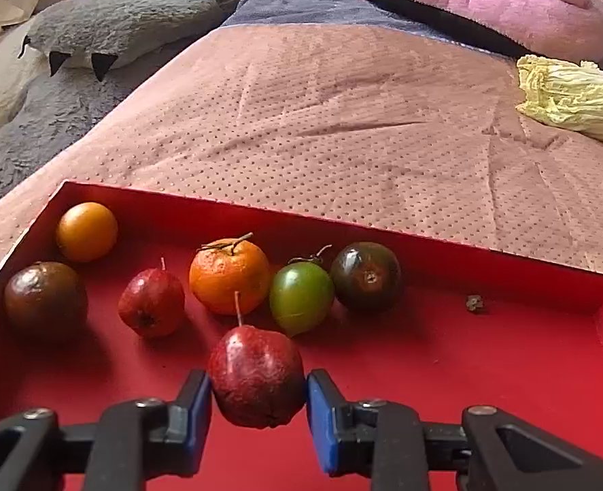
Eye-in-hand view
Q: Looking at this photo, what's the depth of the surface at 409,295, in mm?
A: 277 millimetres
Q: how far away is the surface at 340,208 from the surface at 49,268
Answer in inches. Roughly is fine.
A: 7 inches
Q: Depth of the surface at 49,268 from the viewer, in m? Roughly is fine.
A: 0.21 metres
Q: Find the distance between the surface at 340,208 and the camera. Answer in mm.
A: 323 millimetres
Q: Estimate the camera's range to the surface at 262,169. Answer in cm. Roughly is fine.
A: 34 centimetres
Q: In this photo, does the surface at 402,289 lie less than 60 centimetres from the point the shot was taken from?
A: yes
